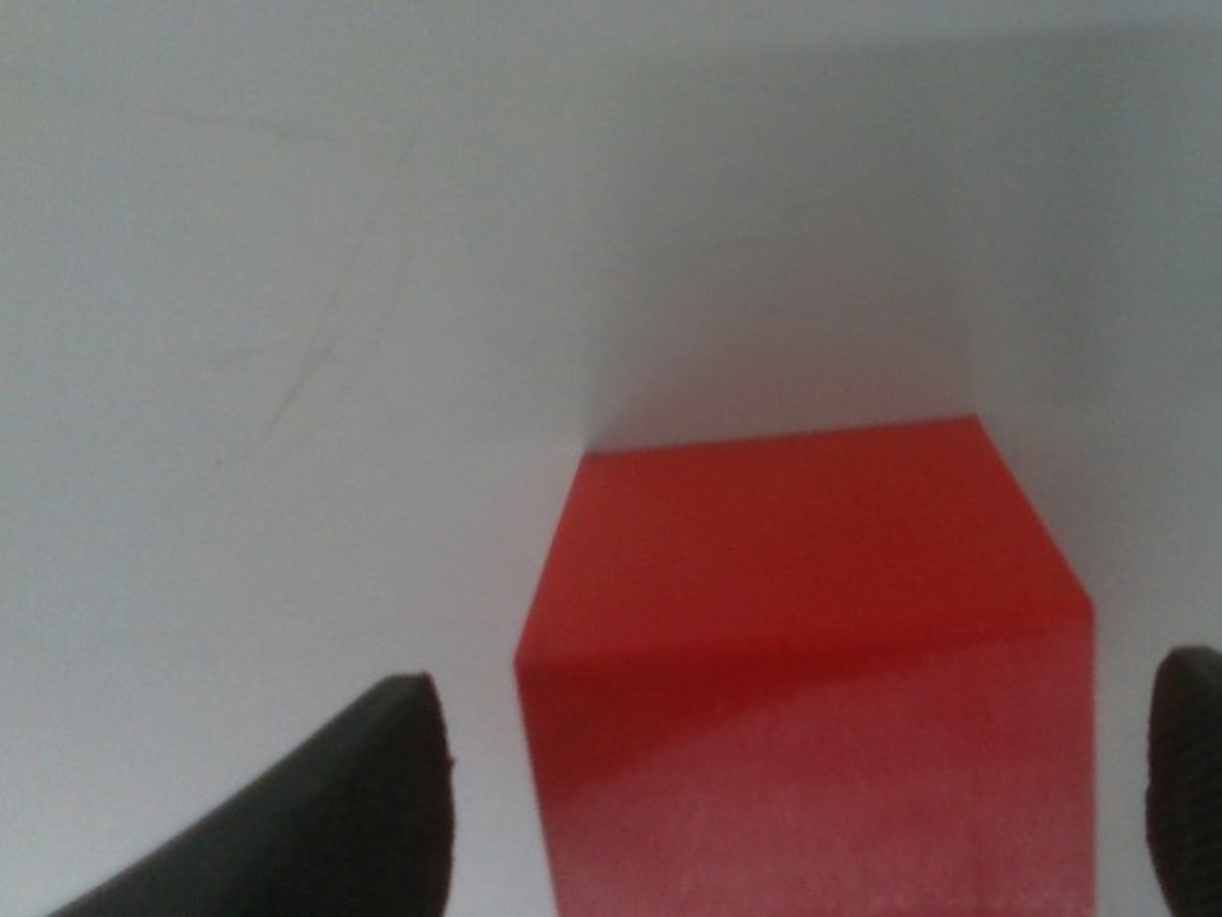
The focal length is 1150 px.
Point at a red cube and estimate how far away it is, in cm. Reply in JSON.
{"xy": [810, 666], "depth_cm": 9.5}
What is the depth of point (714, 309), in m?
0.13
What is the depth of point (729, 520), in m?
0.12
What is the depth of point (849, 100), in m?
0.13
